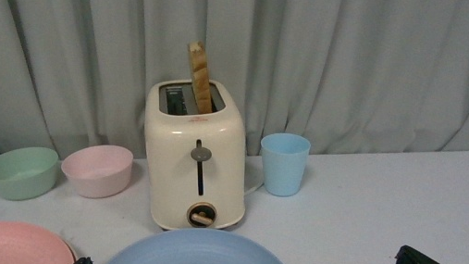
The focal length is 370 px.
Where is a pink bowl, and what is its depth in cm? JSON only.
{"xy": [106, 163], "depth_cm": 66.6}
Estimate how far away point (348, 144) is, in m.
0.700
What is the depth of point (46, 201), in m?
0.598
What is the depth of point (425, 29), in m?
0.572
